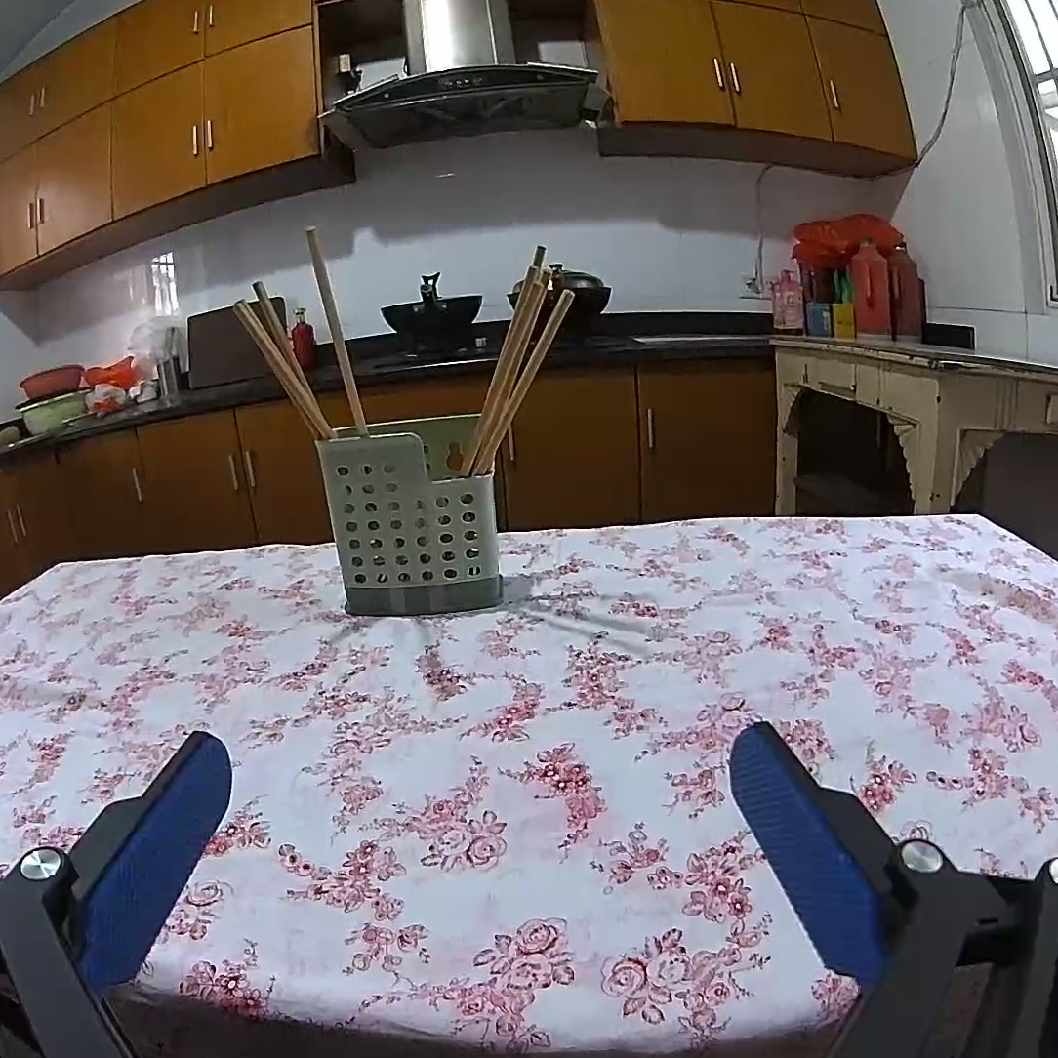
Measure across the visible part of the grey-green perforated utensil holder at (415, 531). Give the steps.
Real size ≈ 12.8 cm
Opposite edges: (332, 528), (494, 507)
Apparent size = √((494 − 332)² + (528 − 507)²) = 163 px
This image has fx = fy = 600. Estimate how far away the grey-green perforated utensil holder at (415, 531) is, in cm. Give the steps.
Depth = focal length × real size / apparent size = 600 × 12.8 / 163 = 47.1 cm
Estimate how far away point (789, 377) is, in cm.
138.1
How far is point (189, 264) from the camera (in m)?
2.017
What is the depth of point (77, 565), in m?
0.685
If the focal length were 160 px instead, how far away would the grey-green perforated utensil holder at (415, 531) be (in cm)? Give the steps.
Depth = focal length × real size / apparent size = 160 × 12.8 / 163 = 12.6 cm
